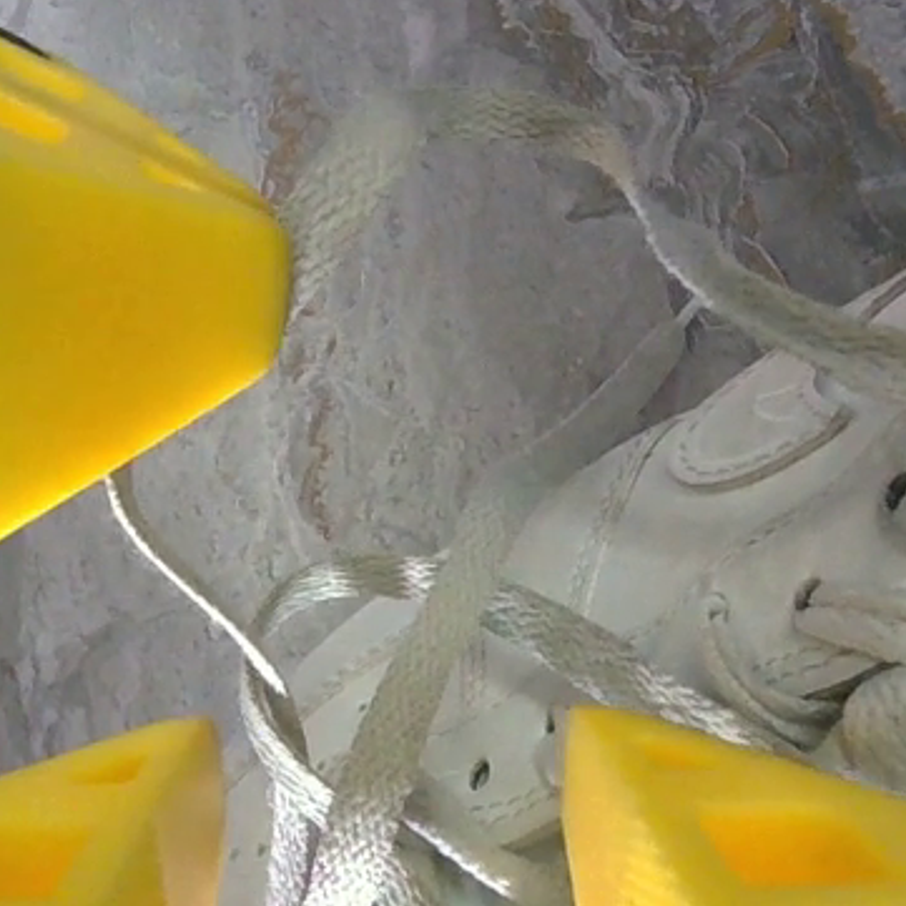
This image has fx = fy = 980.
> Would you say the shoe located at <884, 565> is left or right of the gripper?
Right.
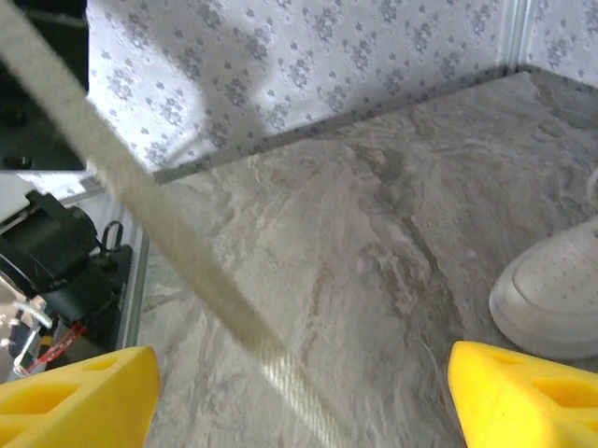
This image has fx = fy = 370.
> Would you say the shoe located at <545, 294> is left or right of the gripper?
Right.
